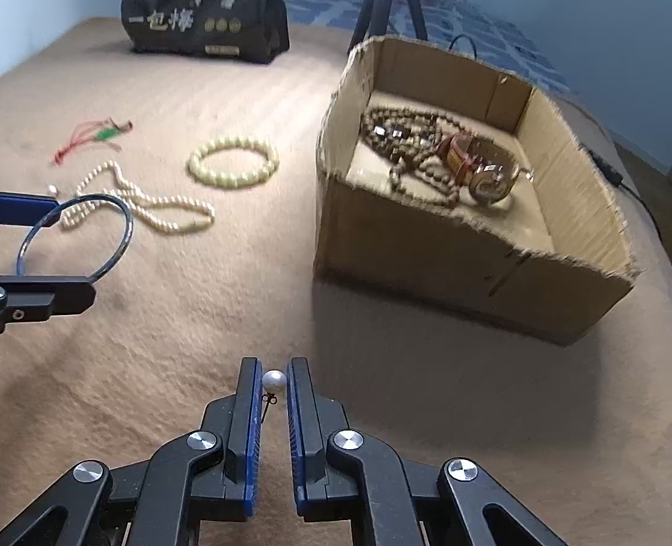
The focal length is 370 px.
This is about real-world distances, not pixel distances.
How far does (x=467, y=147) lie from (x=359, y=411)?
0.205 metres

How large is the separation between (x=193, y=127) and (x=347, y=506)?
287mm

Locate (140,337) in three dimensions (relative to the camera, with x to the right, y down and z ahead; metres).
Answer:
(-0.090, 0.031, 0.154)

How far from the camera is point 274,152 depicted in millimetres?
247

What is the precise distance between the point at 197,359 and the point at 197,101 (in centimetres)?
25.7

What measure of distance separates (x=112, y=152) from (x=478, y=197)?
0.275 meters

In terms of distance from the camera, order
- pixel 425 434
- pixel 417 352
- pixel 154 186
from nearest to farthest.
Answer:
pixel 425 434 < pixel 417 352 < pixel 154 186

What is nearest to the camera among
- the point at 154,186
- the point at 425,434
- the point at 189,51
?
the point at 425,434

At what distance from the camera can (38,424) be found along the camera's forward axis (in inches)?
4.57

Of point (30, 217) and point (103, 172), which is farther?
point (103, 172)

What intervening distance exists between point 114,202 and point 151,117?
0.429 feet

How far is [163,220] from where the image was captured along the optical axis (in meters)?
0.201

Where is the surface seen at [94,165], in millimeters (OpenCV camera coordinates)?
(-180, -83, 228)

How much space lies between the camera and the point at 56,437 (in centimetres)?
11.5

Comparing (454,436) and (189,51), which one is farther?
(189,51)

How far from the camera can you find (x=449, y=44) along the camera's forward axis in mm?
613

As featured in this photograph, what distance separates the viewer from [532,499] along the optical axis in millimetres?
130

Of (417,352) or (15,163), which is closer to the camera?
(417,352)

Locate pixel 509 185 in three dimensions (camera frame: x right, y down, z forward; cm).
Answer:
(12.1, -5.8, 23.0)

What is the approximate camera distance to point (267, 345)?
6.42 inches

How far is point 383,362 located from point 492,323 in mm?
68

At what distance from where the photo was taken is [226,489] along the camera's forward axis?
0.216 ft

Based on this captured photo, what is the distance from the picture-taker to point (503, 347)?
17.9cm
